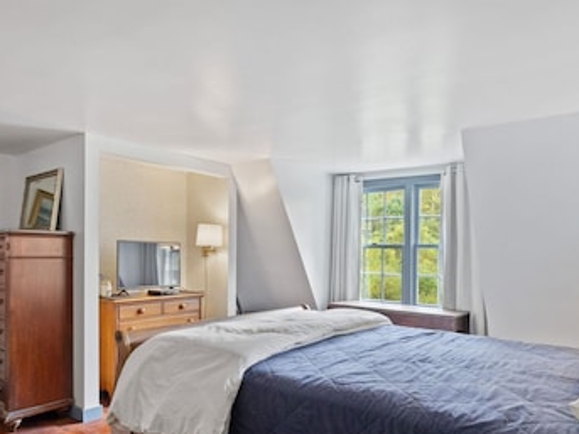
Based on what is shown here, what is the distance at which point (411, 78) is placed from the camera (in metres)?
2.60

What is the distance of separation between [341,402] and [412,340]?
3.60 feet

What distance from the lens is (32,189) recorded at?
3.90 meters

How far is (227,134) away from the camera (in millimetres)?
3638

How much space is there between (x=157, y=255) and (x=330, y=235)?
1.99 meters

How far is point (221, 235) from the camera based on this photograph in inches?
201

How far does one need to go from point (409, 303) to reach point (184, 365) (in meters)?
3.64

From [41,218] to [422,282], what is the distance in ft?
12.6

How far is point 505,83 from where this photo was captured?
272cm

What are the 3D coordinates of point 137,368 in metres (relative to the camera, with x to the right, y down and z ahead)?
(-0.72, 0.72, 2.11)

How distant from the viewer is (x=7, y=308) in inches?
123

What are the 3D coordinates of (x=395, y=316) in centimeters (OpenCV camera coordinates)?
(103, 101, 485)

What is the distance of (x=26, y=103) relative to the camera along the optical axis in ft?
8.91

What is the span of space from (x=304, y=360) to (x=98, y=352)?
7.58 feet

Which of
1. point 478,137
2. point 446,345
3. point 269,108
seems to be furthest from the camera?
point 478,137

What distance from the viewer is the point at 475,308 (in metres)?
4.68

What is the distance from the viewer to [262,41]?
206 cm

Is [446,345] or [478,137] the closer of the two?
[446,345]

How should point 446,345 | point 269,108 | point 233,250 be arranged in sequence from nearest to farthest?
point 446,345
point 269,108
point 233,250

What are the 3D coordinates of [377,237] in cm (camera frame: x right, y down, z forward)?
(95, 25, 551)

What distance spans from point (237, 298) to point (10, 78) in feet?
11.8

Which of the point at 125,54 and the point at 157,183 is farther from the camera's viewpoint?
the point at 157,183

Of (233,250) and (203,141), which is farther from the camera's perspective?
(233,250)
